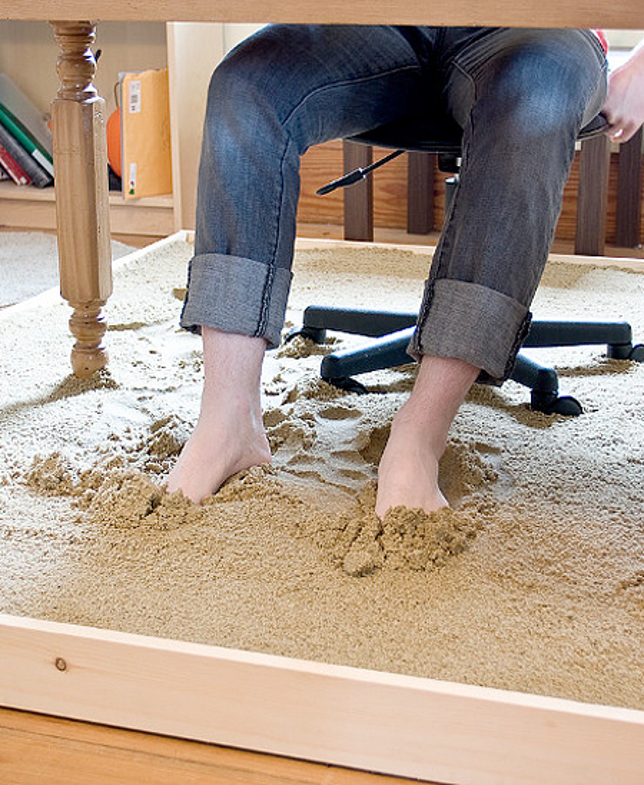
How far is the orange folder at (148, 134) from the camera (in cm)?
280.3
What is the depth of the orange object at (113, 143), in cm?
289.2
